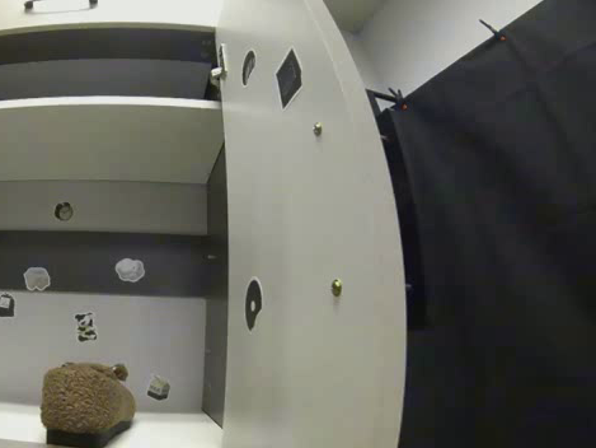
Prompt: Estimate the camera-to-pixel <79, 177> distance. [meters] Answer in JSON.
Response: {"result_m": 0.650}

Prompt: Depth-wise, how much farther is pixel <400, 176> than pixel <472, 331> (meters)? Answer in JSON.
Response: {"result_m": 0.324}

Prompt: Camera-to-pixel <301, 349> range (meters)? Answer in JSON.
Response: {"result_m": 0.227}

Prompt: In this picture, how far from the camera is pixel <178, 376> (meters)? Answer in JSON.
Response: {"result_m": 0.612}

